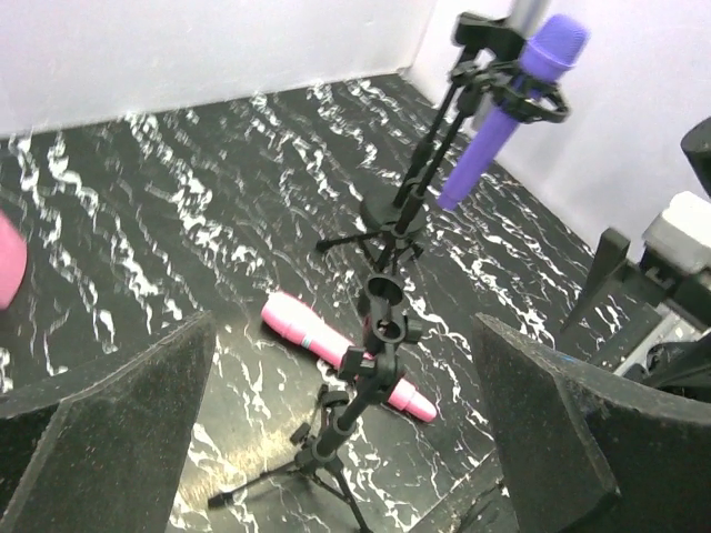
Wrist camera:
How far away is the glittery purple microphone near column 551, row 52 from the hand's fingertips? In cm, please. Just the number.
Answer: 38.3
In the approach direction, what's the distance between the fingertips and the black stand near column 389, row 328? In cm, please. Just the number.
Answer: 5.8
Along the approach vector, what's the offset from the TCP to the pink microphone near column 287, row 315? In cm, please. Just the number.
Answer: 20.3
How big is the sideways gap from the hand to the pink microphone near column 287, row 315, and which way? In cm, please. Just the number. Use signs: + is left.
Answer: +6.9
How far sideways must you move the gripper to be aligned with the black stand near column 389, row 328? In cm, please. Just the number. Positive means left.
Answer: -2.7
